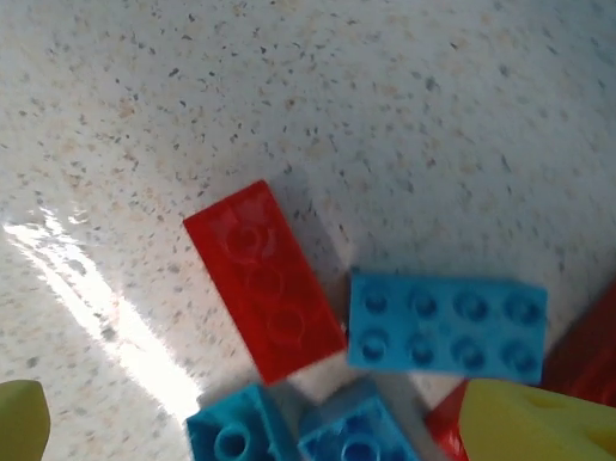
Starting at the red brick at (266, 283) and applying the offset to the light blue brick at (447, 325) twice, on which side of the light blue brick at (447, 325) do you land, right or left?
Right.

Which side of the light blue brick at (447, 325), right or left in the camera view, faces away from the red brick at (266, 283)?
Right.

